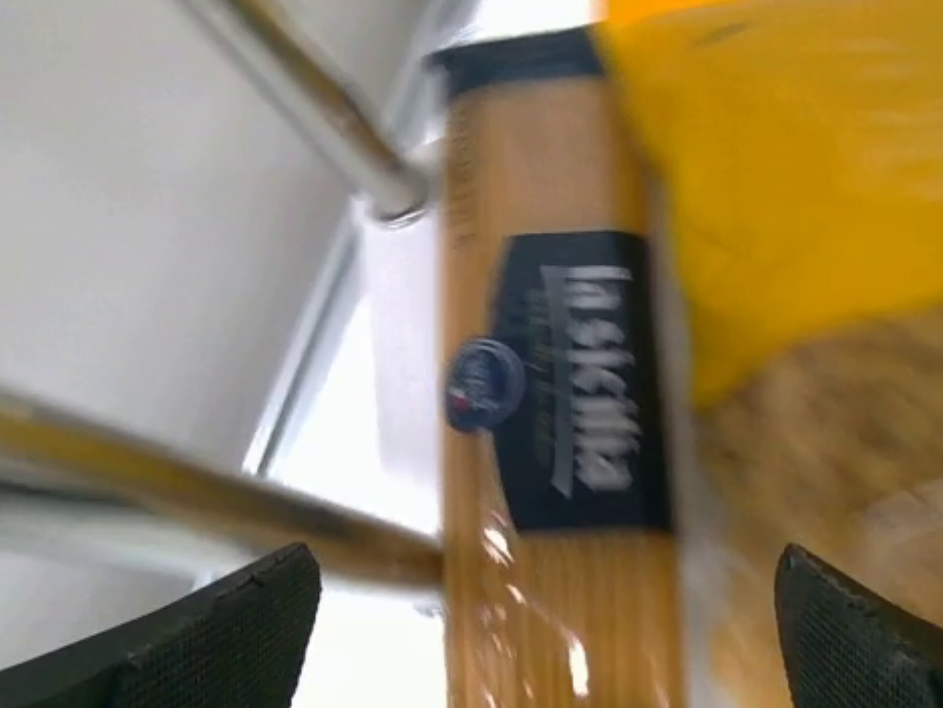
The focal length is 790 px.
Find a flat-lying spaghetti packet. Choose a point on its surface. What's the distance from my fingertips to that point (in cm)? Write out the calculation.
Where the fingertips would meet: pixel (540, 554), depth ~ 14.9 cm
Flat-lying spaghetti packet: pixel (566, 680), depth ~ 22.1 cm
Forward = object depth - fingertip depth = 22.1 - 14.9 = 7.2 cm
Right of the fingertips ~ 0.4 cm
Down from the fingertips ~ 4.4 cm
Total distance = sqrt(forward**2 + right**2 + down**2) = sqrt(7.2**2 + 0.4**2 + 4.4**2) = 8.4 cm
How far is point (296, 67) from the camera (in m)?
0.230
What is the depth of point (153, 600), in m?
0.409
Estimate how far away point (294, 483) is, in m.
0.379
